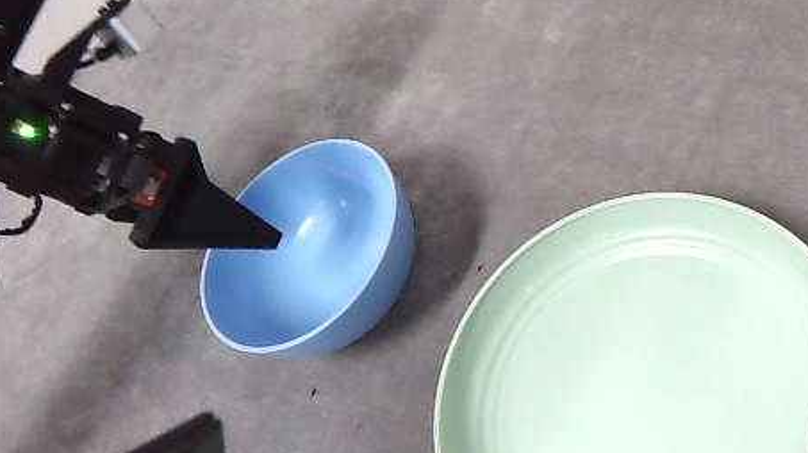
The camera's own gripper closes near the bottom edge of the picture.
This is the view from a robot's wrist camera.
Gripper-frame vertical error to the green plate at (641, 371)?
Go 12.2 cm down.
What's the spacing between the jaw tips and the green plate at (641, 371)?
Looks like 26.4 cm.
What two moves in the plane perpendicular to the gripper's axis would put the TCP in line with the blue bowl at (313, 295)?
You'd move 12.6 cm to the left and 13.5 cm down.
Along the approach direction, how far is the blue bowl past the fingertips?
34.3 cm in the pointing direction.
